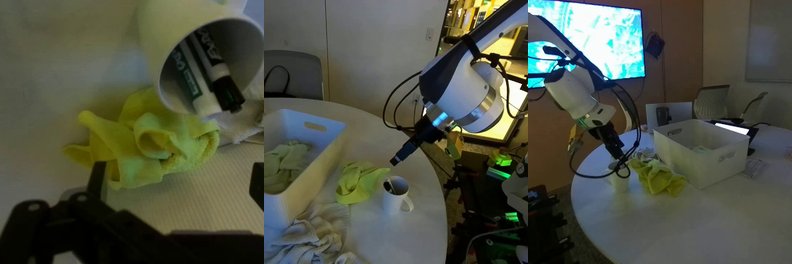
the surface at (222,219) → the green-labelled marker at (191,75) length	9.4 in.
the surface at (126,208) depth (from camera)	16.2 in.
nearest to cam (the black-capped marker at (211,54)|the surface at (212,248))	The surface at (212,248).
